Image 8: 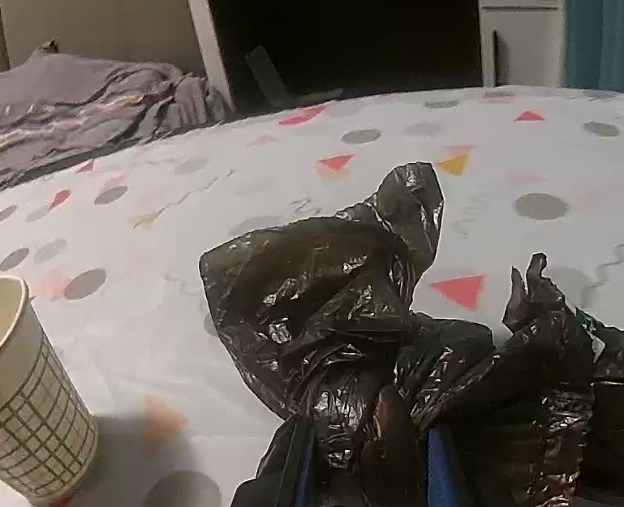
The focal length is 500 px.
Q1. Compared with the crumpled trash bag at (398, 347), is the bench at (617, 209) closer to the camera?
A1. Nope

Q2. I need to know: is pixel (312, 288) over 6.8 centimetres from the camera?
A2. Yep

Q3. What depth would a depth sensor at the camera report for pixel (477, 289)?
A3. 22.9 centimetres

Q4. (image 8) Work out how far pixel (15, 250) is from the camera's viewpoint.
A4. 38.6 centimetres

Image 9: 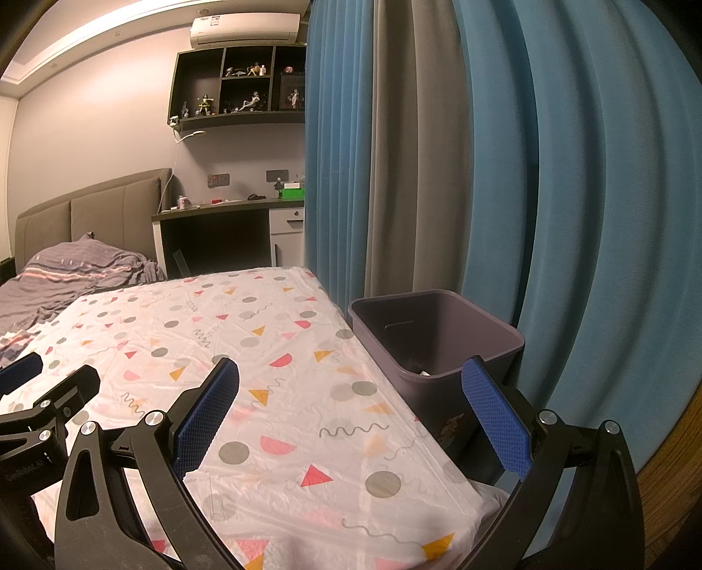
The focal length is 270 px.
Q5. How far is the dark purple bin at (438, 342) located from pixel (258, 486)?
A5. 47.0 centimetres

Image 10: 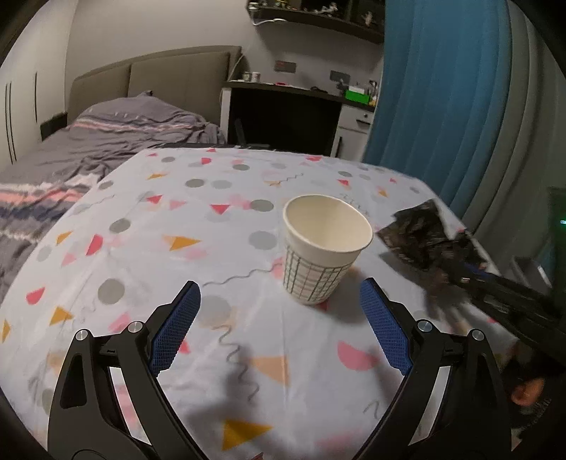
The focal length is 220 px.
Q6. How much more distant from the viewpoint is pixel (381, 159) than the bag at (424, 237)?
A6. 87.0 centimetres

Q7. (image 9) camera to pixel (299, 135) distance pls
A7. 184.8 centimetres

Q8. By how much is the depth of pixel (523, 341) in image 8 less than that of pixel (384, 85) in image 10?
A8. 83.9 centimetres

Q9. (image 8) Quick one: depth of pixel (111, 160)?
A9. 50.5 centimetres

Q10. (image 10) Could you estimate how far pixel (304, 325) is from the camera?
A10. 16.4 centimetres

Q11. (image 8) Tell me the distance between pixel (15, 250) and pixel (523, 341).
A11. 41.8 centimetres

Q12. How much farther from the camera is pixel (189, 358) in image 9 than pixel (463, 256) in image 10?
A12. 20.0 centimetres

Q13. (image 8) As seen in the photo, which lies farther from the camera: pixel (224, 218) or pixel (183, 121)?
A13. Pixel (183, 121)

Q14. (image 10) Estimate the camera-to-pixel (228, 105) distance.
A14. 110.7 centimetres

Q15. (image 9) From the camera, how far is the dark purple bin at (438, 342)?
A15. 56.1 centimetres

